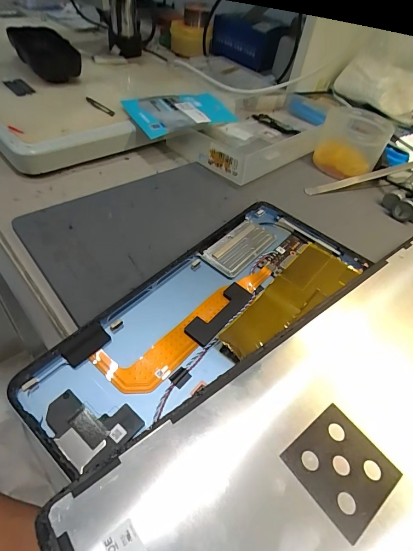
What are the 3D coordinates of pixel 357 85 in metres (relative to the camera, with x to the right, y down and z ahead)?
(0.199, -0.250, 0.435)

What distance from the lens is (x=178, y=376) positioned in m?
0.174

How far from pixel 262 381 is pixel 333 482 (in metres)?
0.051

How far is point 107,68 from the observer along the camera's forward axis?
41.4 centimetres

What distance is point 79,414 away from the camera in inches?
6.06

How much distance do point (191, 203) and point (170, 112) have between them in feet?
0.382

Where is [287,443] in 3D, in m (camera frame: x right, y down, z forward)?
(0.037, 0.076, 0.150)

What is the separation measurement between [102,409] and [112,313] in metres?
0.053

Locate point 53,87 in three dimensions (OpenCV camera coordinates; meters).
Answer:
(-0.162, -0.200, 0.351)

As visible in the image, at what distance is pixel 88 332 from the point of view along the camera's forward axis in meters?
0.180

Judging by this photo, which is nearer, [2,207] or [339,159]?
[2,207]

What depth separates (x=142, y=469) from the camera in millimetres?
137

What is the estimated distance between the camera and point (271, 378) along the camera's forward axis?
170 millimetres

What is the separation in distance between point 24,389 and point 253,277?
0.146 m

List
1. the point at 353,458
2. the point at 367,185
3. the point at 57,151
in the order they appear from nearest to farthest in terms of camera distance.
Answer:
the point at 353,458 < the point at 57,151 < the point at 367,185

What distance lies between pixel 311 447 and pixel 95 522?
0.094m

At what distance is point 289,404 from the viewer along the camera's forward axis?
0.532 feet

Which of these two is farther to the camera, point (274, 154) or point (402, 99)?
point (402, 99)

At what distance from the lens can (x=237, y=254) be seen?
235 mm

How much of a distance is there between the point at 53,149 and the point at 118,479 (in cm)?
25.8

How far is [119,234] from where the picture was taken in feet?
0.805

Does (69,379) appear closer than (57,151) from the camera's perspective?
Yes

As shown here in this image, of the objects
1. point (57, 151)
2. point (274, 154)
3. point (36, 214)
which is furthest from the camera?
point (274, 154)
